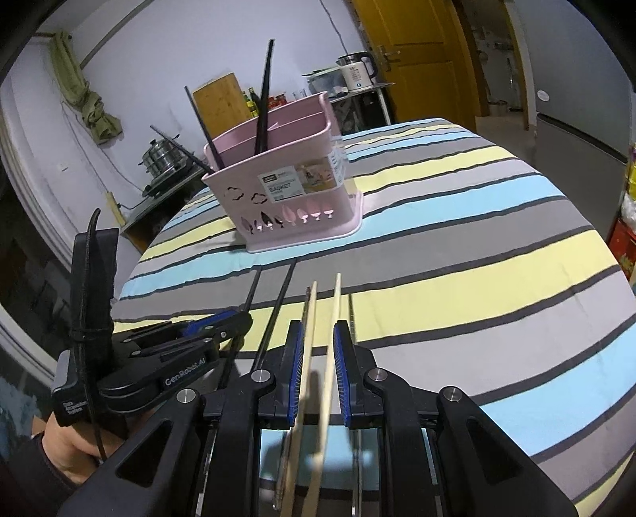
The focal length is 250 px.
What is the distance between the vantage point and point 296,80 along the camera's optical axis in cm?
131.2

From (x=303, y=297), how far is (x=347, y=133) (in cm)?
158.8

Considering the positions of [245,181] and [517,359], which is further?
[245,181]

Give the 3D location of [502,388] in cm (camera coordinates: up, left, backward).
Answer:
(-7.2, -11.0, -10.0)

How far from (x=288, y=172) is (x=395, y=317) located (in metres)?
0.15

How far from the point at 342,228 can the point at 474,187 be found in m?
0.16

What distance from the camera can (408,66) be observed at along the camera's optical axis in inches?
43.39

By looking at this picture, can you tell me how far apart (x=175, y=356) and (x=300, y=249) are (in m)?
0.17

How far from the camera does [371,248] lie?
223 mm

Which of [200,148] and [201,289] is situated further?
[200,148]

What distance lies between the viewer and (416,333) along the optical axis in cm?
15.2

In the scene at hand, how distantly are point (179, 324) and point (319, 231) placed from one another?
167mm

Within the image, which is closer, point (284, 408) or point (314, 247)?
point (284, 408)

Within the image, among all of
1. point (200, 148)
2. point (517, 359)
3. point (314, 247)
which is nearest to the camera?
point (517, 359)

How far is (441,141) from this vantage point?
0.33 metres

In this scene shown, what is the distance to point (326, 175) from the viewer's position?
0.21 meters

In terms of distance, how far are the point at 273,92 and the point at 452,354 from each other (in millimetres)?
1751

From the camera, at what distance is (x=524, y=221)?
0.535 feet

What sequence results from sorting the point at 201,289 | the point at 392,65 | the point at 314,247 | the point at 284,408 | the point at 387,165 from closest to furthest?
the point at 284,408
the point at 314,247
the point at 201,289
the point at 387,165
the point at 392,65

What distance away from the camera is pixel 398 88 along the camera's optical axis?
1191 millimetres

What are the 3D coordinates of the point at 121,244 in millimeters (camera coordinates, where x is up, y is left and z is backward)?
(131, 1146, -1098)

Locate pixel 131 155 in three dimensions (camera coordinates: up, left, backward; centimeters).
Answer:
(79.3, 131.6, -123.8)

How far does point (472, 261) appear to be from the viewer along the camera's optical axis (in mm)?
167
